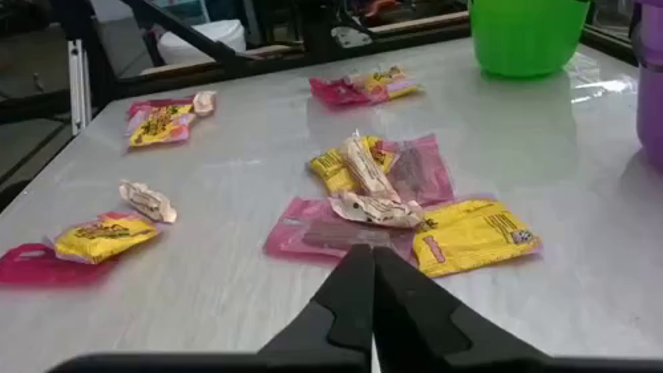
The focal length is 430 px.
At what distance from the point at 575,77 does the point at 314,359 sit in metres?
0.577

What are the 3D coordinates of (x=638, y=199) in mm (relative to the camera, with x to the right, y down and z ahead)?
(225, 10, 313)

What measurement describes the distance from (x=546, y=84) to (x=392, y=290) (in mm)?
515

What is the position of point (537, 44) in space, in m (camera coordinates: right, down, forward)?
(0.234, -0.162, 0.486)

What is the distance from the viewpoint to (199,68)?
741mm

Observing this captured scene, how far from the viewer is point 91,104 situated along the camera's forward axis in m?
0.693

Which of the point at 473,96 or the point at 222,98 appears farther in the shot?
the point at 222,98

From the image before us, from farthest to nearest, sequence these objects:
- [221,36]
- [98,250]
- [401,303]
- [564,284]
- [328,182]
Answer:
[221,36] > [328,182] > [98,250] > [564,284] > [401,303]

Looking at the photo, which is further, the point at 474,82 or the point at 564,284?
the point at 474,82

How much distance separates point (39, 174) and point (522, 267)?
0.521 meters

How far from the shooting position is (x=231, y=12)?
2687 mm

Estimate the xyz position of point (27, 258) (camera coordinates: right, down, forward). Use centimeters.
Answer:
(-25.1, 5.9, 35.2)

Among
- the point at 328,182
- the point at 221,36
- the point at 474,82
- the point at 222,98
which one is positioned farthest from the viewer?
the point at 221,36

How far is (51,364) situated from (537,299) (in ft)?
0.971

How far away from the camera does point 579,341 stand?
225mm

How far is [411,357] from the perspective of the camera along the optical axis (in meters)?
0.069

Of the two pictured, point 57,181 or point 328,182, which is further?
point 57,181

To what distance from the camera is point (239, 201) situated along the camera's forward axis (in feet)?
1.278

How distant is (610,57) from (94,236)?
0.622 m

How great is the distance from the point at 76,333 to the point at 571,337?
0.301m

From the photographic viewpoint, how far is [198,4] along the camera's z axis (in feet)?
8.440

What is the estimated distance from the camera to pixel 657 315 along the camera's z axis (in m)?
0.231

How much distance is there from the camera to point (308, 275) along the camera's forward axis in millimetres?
297
